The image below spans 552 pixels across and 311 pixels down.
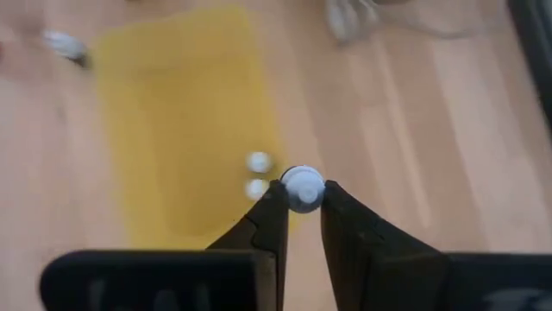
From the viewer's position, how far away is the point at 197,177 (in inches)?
10.54

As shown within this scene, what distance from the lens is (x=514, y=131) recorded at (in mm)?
288

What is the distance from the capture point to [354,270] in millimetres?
67

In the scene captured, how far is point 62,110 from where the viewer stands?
27.0cm

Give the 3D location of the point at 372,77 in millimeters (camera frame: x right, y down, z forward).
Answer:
(101, -82, 290)

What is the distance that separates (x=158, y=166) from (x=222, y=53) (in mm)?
129

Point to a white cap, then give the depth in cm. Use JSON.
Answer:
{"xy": [303, 187], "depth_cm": 9.8}

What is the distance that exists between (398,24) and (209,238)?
0.295 metres

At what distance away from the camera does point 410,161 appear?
0.281 meters

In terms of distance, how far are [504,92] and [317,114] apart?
0.204 metres

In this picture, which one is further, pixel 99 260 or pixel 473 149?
pixel 473 149

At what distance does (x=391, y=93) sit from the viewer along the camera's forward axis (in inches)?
11.36

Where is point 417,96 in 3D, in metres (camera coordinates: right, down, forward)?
(0.148, -0.062, 0.290)

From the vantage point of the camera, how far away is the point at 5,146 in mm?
263

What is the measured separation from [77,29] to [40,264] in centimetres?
22.9

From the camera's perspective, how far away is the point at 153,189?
26.4 centimetres

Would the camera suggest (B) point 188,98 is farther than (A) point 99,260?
Yes

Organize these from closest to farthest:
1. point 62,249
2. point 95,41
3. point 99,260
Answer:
point 99,260 → point 62,249 → point 95,41
